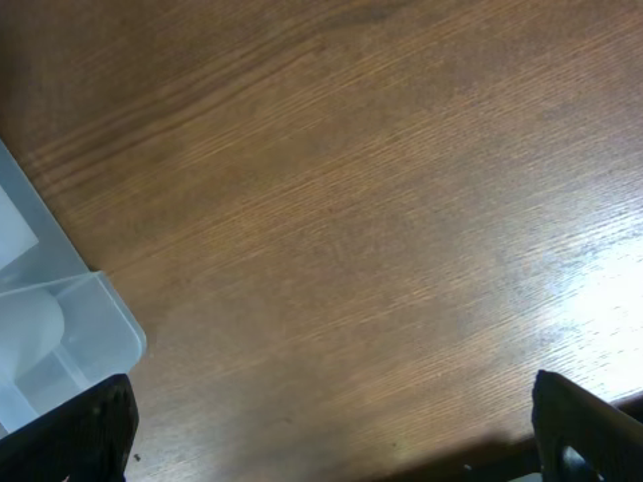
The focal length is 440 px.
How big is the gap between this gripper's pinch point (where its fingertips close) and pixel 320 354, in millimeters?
234

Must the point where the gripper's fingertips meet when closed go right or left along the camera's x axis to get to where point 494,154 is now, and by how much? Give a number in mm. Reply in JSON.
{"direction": "right", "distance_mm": 114}

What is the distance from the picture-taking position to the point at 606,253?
0.949ft

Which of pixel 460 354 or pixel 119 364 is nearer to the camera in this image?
pixel 460 354

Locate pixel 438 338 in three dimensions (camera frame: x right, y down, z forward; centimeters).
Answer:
(8.4, 7.0, 31.2)

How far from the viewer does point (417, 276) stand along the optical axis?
305 mm

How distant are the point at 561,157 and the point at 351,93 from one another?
144mm

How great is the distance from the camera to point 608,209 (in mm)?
284

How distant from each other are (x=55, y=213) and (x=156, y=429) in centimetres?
18.6

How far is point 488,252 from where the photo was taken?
297 millimetres

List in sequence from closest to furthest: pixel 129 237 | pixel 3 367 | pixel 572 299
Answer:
pixel 3 367, pixel 572 299, pixel 129 237

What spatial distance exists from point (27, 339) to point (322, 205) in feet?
0.704

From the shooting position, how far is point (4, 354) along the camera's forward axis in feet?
0.851

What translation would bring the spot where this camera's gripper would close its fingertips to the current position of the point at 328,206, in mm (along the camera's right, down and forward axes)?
(5, -58, 207)

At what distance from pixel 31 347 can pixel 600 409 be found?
12.98 inches

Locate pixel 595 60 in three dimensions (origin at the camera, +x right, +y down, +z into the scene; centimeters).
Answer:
(17.2, -11.3, 26.8)

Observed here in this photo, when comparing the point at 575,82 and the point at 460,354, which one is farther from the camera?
the point at 460,354

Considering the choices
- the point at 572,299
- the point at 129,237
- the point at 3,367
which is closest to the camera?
the point at 3,367

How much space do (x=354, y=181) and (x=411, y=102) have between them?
0.209 ft

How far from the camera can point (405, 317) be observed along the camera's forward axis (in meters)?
0.312

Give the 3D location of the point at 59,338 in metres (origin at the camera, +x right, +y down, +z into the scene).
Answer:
(-0.200, 0.074, 0.331)

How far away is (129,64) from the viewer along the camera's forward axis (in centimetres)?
29.8

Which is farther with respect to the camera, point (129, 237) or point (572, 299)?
point (129, 237)

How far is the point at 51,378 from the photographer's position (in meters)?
0.348

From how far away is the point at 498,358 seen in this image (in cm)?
31.0

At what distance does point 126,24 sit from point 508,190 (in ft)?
0.922

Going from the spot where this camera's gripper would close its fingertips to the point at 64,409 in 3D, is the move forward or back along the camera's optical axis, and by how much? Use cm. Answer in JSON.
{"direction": "back", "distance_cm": 1.9}
